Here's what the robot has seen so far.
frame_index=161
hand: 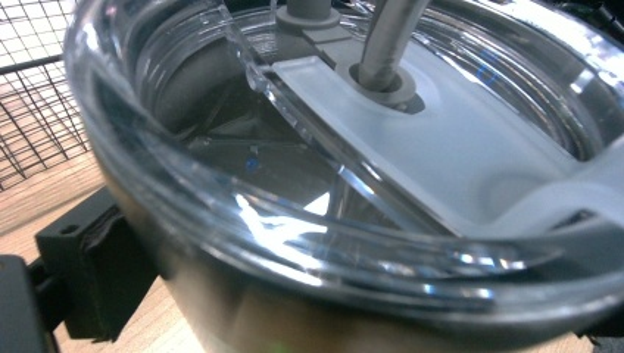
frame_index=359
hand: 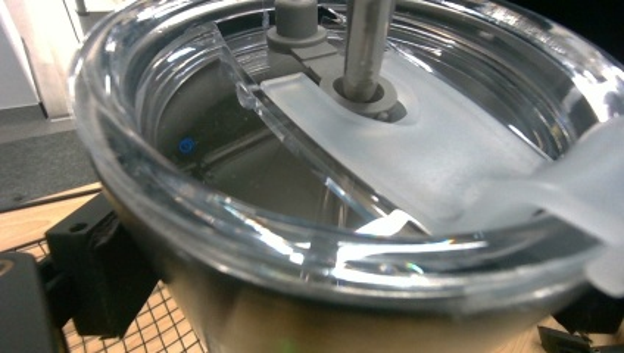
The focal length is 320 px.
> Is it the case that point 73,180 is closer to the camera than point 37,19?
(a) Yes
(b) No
(a) Yes
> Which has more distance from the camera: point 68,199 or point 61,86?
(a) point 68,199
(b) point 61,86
(b) point 61,86
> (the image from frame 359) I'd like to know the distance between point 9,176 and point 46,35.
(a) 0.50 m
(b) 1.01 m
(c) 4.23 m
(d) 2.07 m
(b) 1.01 m
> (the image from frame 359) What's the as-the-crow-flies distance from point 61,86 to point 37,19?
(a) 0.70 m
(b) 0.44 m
(b) 0.44 m
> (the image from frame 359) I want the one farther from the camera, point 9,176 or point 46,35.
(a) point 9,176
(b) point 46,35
(b) point 46,35
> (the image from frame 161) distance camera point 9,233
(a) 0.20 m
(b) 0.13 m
(a) 0.20 m
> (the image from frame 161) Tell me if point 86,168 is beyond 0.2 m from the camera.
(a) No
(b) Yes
(b) Yes
